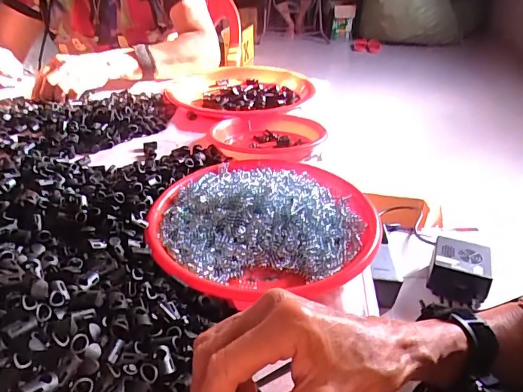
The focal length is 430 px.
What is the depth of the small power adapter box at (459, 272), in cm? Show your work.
Endpoints: (429, 265), (492, 281)
Physical size ≈ 8.8 cm
Size in pixels = sqrt((492 - 429)^2 + (281 - 265)^2) = 65 px
Distance from the camera = focal length * physical size / size in pixels = 430 * 8.8 / 65 = 58.2 cm
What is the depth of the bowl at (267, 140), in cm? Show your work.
Endpoints: (208, 133), (326, 137)
Physical size ≈ 16.9 cm
Size in pixels = sqrt((326 - 208)^2 + (137 - 133)^2) = 118 px
Distance from the camera = focal length * physical size / size in pixels = 430 * 16.9 / 118 = 61.6 cm
